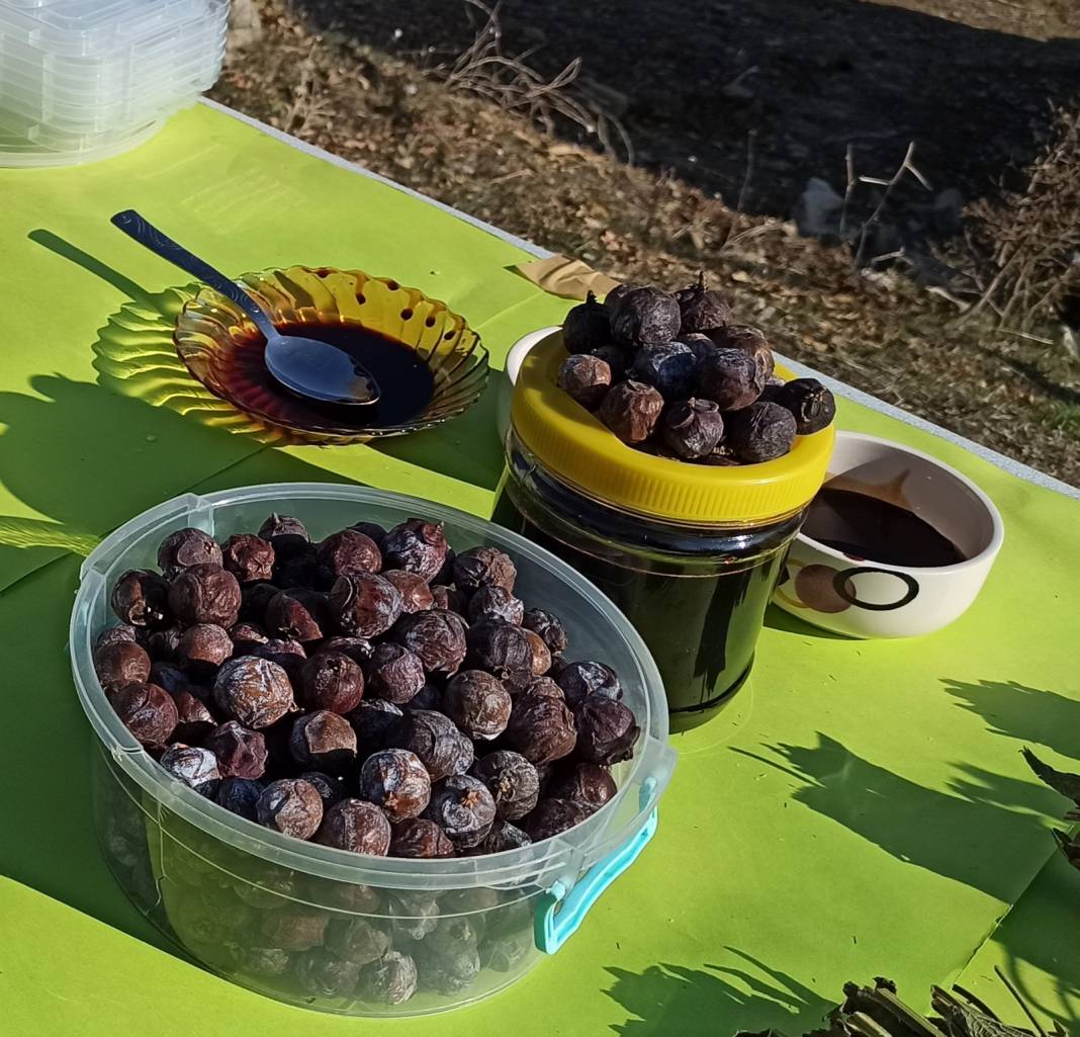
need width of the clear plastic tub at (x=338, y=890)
5.9 inches

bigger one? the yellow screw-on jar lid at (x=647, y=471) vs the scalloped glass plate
the scalloped glass plate

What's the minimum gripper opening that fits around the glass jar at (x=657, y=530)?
4.1 inches

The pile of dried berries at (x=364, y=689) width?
5.9 inches

